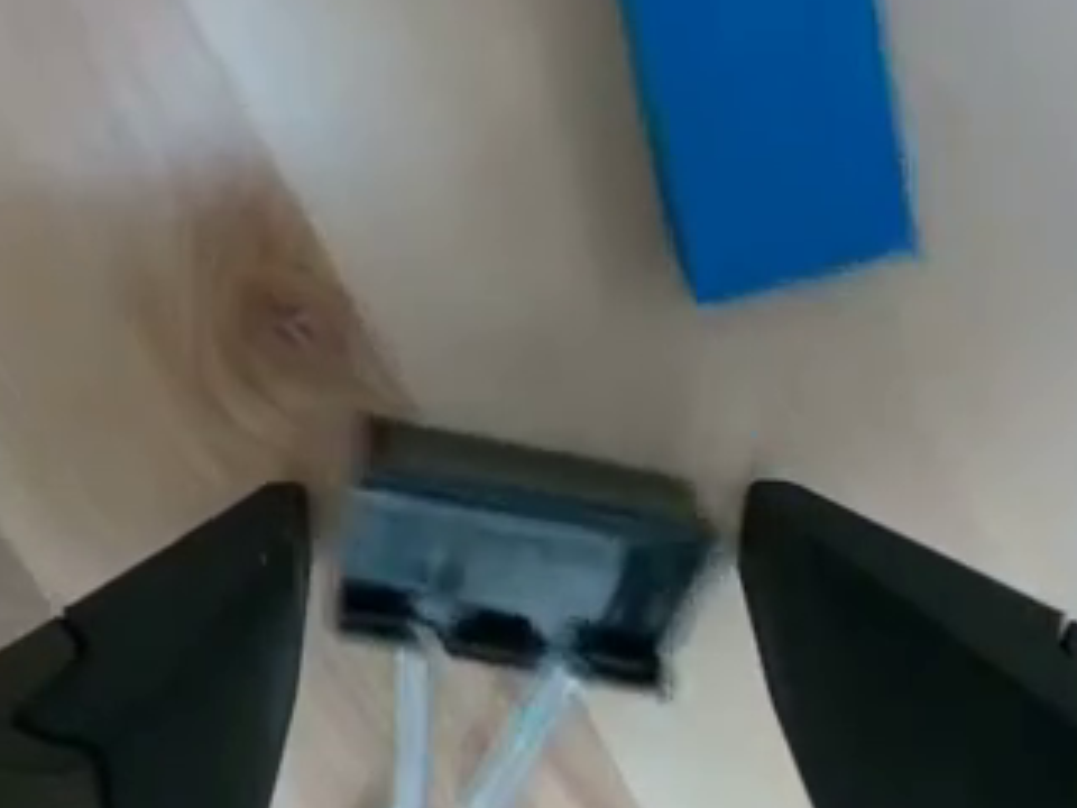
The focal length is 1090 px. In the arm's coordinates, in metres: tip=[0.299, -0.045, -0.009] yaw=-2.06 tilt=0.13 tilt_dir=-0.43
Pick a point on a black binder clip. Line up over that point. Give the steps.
Black binder clip: pixel (519, 567)
Spot straight below the gripper: (535, 535)
Gap right in the picture ≈ -0.002 m
Gap up in the picture ≈ -0.001 m
Picture right, in the arm's axes = (cos(yaw), sin(yaw)) = (cos(-2.06), sin(-2.06)) = (-0.470, -0.883)
Picture up, in the arm's axes = (-sin(yaw), cos(yaw)) = (0.883, -0.470)
Move = gap right × picture right + gap up × picture up = -0.002 × (-0.470, -0.883) + (-0.001) × (0.883, -0.470) = (0.000, 0.002) m
Goal = tip + move = (0.299, -0.045) + (0.000, 0.002) = (0.299, -0.043) m
Distance to move = √(0.000² + 0.002²) = 0.002 m
Already lined up (within 0.02 m)? 0.002 < 0.02, so yes
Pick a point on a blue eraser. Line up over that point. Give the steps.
Blue eraser: pixel (738, 1)
Spot straight below the gripper: (535, 535)
Gap right in the picture ≈ 0.016 m
Gap up in the picture ≈ 0.051 m
Picture right, in the arm's axes = (cos(yaw), sin(yaw)) = (cos(-2.06), sin(-2.06)) = (-0.470, -0.883)
Picture up, in the arm's axes = (-sin(yaw), cos(yaw)) = (0.883, -0.470)
Move = gap right × picture right + gap up × picture up = 0.016 × (-0.470, -0.883) + 0.051 × (0.883, -0.470) = (0.038, -0.038) m
Goal = tip + move = (0.299, -0.045) + (0.038, -0.038) = (0.337, -0.083) m
Distance to move = √(0.038² + (-0.038)²) = 0.054 m
Already lined up (within 0.02 m)? 0.054 ≥ 0.02, so no
